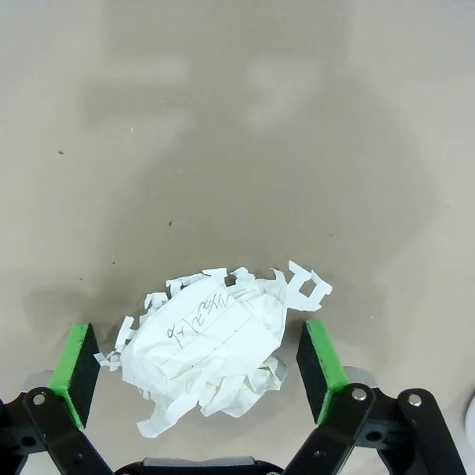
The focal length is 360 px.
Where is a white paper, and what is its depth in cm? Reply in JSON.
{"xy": [202, 346], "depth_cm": 11.7}
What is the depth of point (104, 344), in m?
0.15
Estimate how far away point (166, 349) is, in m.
0.12
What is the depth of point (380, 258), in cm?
13.2
